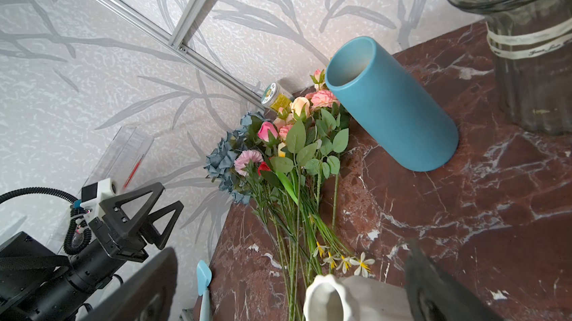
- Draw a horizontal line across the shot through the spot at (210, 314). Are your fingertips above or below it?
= above
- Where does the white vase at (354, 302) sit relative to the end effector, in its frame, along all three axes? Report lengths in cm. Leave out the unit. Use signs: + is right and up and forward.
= (5.4, -12.0, 4.8)
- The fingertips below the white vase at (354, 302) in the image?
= no
